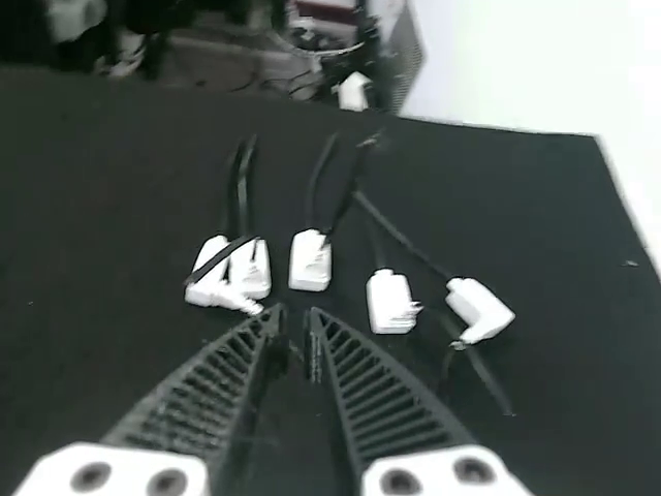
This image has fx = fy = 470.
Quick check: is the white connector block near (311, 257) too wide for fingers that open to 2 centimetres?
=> yep
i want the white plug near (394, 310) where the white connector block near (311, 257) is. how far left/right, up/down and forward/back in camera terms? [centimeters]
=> 6.8 centimetres left, then 4.2 centimetres up, then 1.9 centimetres forward
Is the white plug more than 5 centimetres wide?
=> nope
